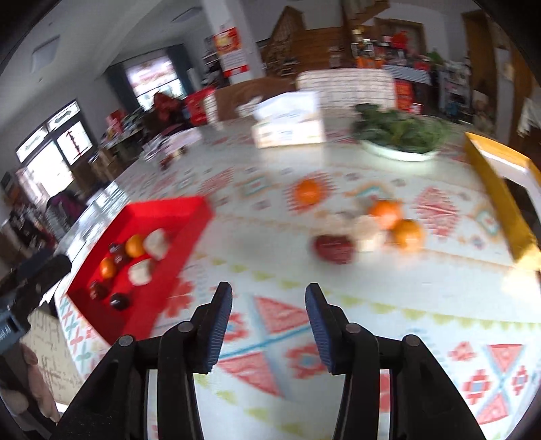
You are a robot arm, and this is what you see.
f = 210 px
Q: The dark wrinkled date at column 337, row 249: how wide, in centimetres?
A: 2.6 centimetres
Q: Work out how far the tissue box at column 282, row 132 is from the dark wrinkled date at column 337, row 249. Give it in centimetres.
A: 29.7 centimetres
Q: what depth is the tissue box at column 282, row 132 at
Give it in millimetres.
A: 380 millimetres
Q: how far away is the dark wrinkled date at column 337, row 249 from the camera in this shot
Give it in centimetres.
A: 17.9 centimetres
